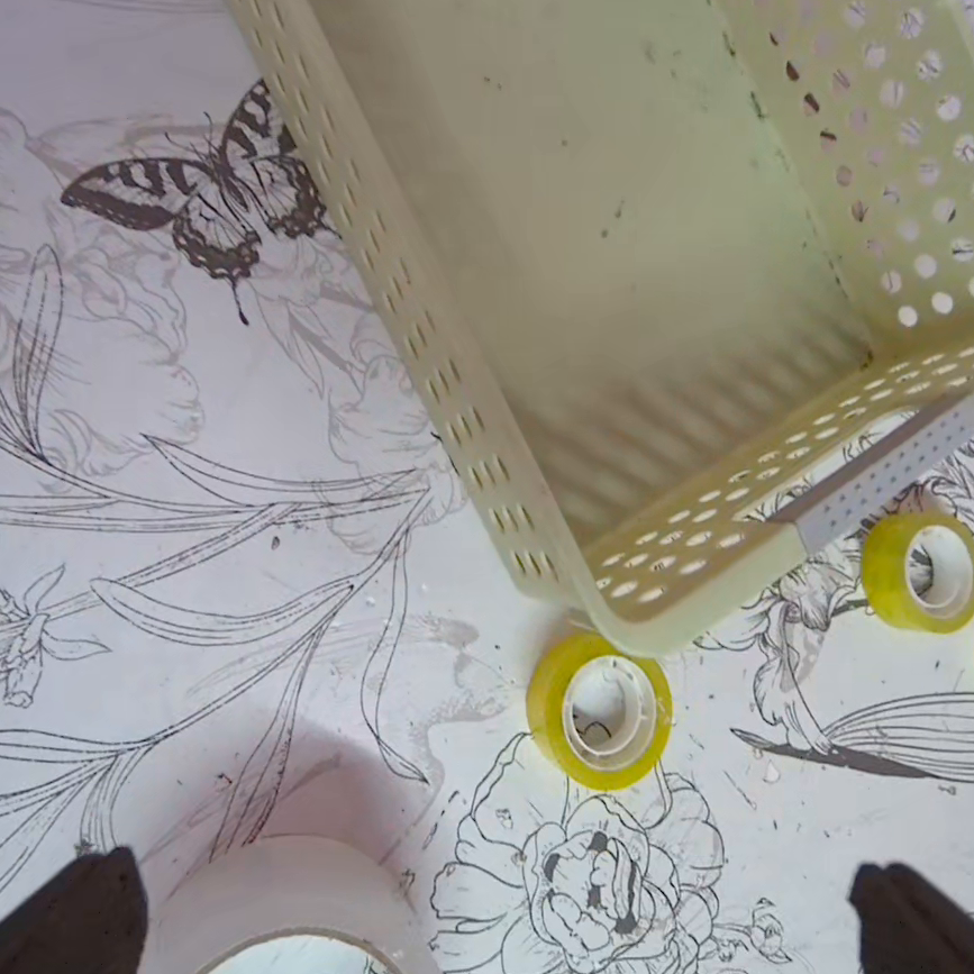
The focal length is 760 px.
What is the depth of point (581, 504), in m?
0.282
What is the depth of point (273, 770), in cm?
24.1
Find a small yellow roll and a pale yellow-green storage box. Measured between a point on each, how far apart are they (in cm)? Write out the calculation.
Small yellow roll: pixel (595, 699), depth ≈ 27.5 cm
Pale yellow-green storage box: pixel (618, 53), depth ≈ 31.1 cm
Offset across the image ≈ 23.9 cm
Depth offset = 31.1 - 27.5 = 3.6 cm
Straight-line distance = √(offset across the image² + depth offset²) = √(23.9² + 3.6²) = 24.2 cm
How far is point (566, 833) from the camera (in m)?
0.266
